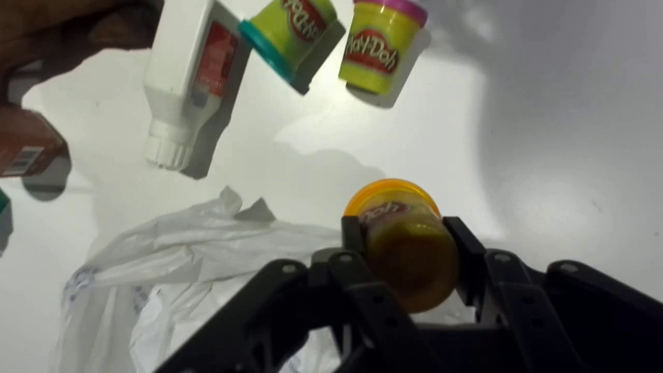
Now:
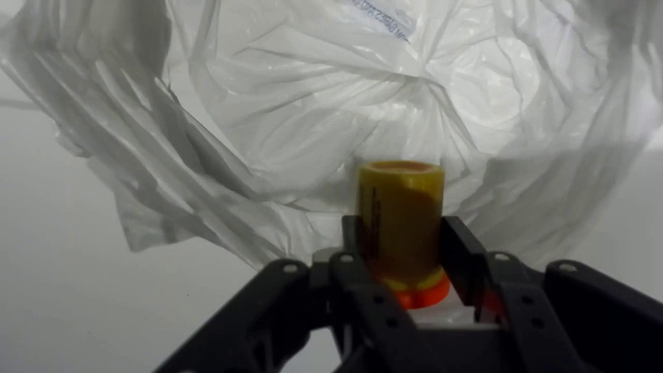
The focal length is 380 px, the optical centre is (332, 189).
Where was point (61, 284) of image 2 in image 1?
out of view
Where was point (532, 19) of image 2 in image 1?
hidden
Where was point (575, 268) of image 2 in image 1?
on the gripper
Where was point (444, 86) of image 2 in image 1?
out of view
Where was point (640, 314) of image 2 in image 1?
on the gripper
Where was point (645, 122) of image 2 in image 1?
out of view
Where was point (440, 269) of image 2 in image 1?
moved
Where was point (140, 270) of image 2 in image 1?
out of view
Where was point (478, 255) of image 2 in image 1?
on the gripper
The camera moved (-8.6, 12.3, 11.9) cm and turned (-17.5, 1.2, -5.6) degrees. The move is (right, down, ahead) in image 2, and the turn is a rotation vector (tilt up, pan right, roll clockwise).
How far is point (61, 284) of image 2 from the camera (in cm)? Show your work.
In image 1: out of view, so can't triangulate
Depth ≈ 34.6 cm
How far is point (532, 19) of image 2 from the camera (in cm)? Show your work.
In image 1: hidden, so can't triangulate
Depth ≈ 20.2 cm
